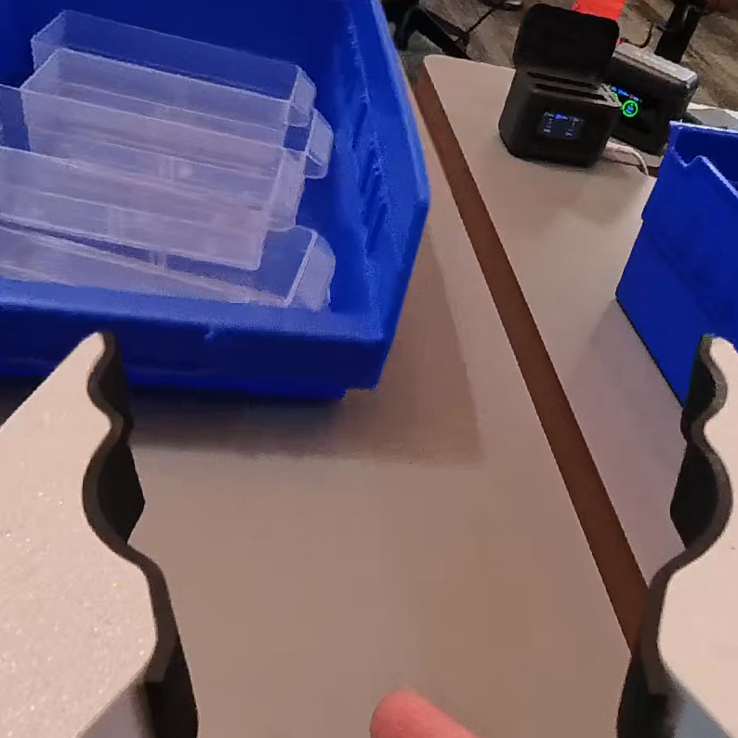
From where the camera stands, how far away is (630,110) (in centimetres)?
60.0

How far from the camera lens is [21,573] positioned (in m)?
0.081

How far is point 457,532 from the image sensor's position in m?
0.279

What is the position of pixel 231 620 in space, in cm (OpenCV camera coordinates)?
(-4.2, 7.9, 23.6)

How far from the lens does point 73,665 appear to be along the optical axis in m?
0.071

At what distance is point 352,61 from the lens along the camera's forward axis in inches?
16.24

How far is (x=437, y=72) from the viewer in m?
0.636

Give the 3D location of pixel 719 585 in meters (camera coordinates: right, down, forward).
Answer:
(0.037, 0.023, 0.076)

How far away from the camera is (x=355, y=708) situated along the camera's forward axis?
223 mm

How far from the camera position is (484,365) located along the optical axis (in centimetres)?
35.5

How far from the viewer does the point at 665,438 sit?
0.349 metres
